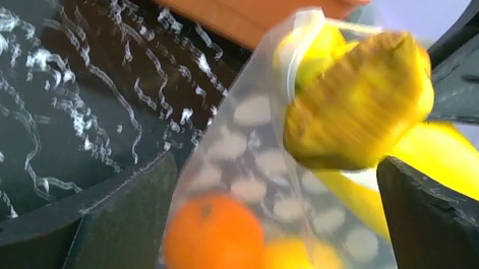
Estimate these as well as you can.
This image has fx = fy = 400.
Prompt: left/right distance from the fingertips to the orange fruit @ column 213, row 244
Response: 1.7 inches to the left, approximately.

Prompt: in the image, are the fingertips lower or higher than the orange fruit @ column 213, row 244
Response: In the image, the fingertips appear higher than the orange fruit @ column 213, row 244.

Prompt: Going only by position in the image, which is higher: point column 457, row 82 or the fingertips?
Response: Point column 457, row 82 is higher in the image.

